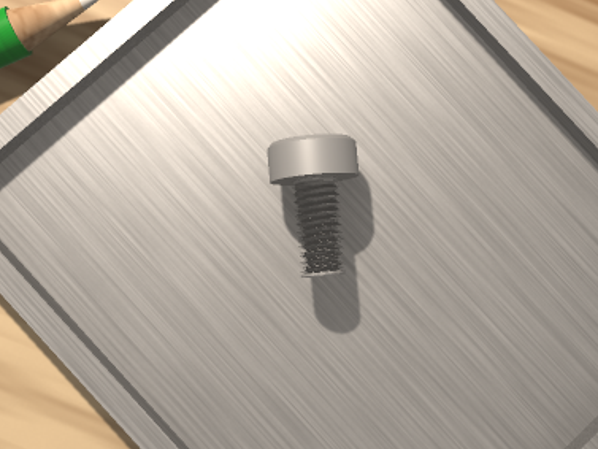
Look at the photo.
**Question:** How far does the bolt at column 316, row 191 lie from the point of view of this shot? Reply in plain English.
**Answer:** 19.9 cm or so.

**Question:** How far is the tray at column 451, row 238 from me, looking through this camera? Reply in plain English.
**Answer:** Approximately 21.5 cm.

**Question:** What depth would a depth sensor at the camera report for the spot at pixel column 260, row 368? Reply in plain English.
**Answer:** 21.3 cm or so.

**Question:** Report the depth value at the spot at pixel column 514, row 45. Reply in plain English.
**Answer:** Approximately 20.9 cm.

